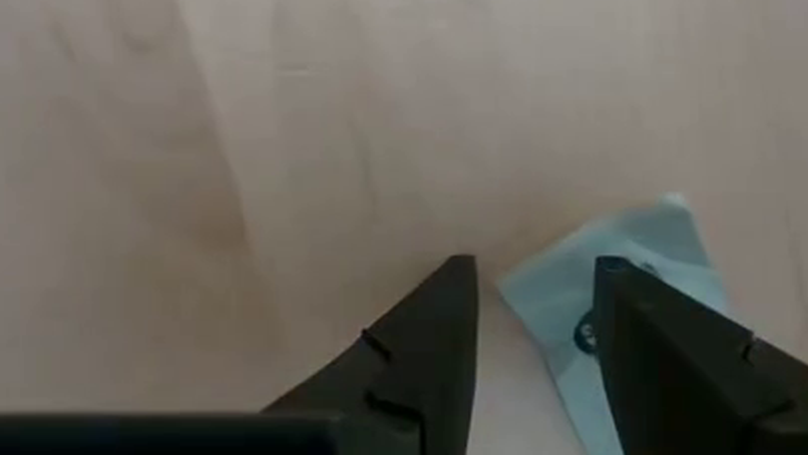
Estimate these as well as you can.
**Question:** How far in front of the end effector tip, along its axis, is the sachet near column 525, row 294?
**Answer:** 0.8cm

